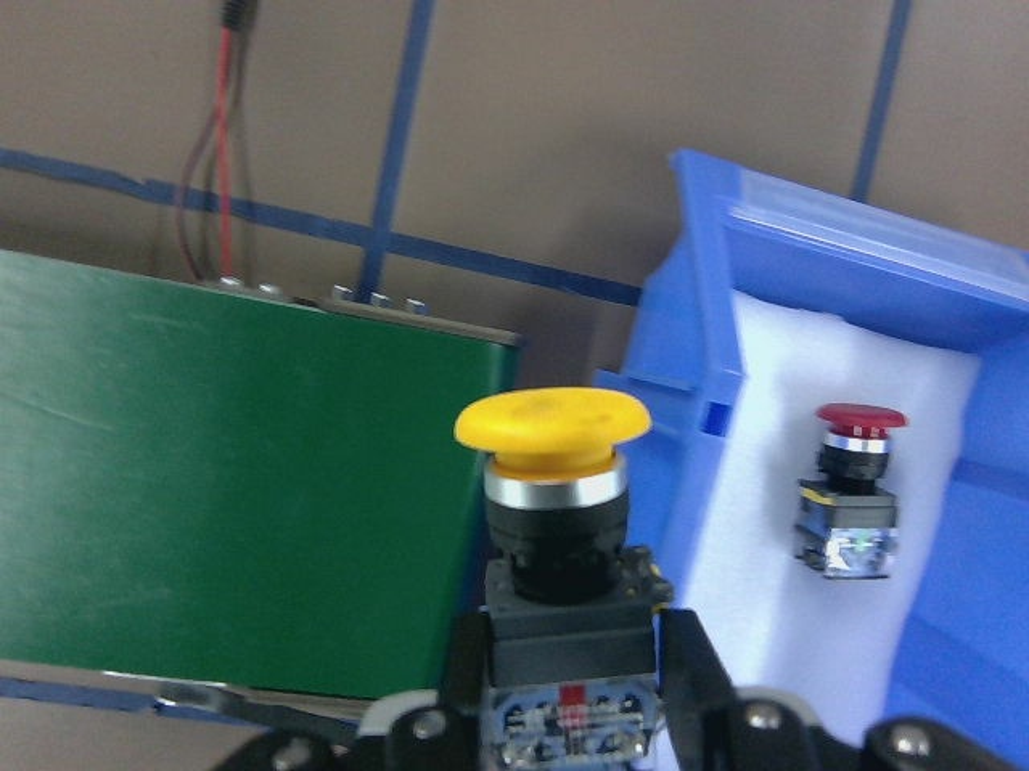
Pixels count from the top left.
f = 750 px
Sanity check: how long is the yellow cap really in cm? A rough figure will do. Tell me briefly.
About 4 cm.
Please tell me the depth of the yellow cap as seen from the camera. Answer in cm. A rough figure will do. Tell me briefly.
I'd estimate 15 cm.
